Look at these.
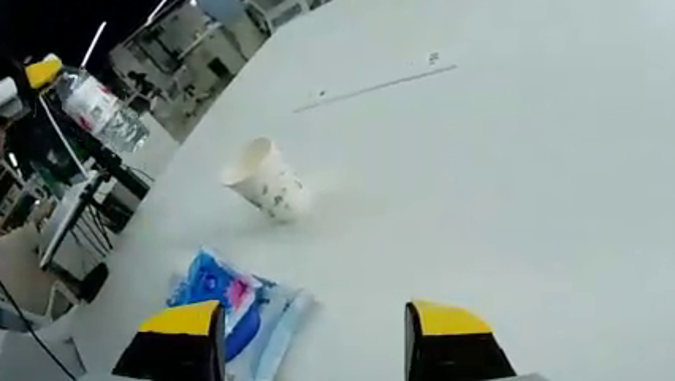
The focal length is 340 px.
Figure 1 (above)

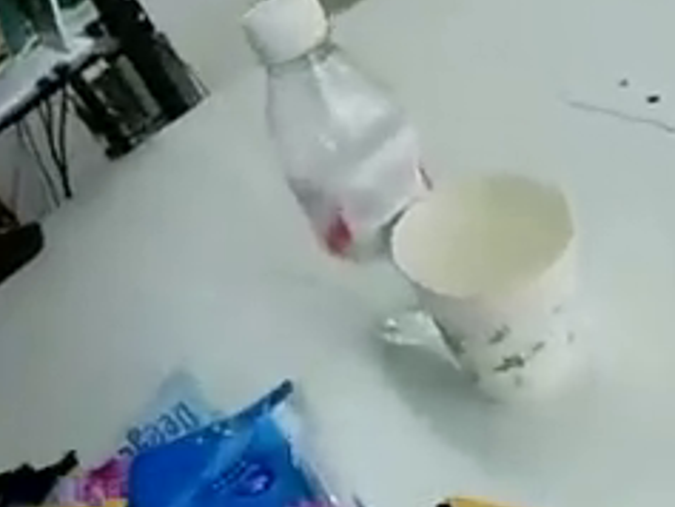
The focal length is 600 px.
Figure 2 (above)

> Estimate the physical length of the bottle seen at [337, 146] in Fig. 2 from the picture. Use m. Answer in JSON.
{"result_m": 0.103}
